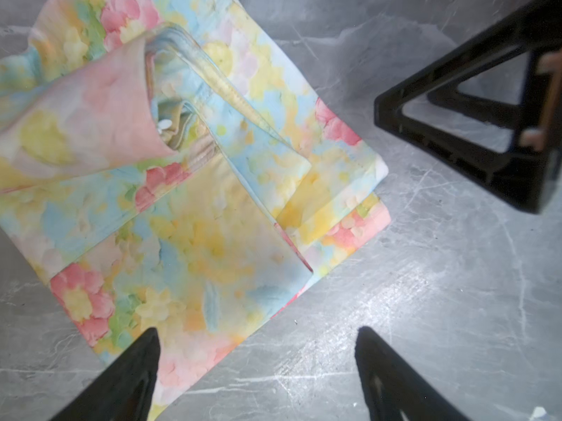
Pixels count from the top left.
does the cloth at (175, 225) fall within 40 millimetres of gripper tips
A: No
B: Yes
A

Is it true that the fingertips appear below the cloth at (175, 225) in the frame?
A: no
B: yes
B

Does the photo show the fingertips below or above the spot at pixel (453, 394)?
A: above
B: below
A

